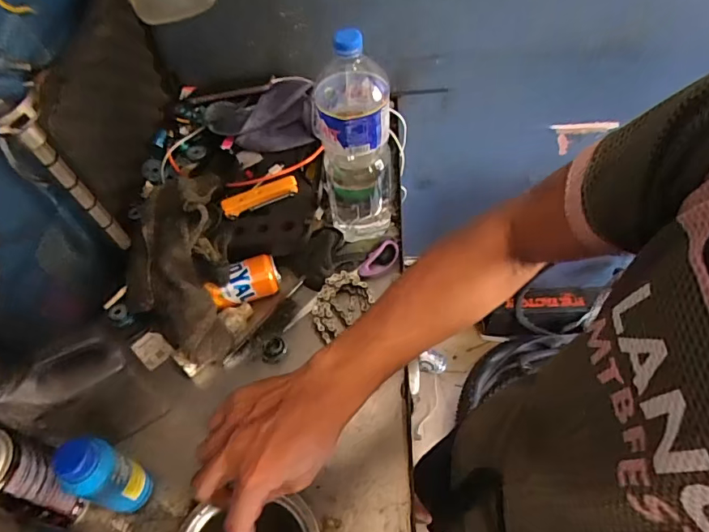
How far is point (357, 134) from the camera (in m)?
0.57
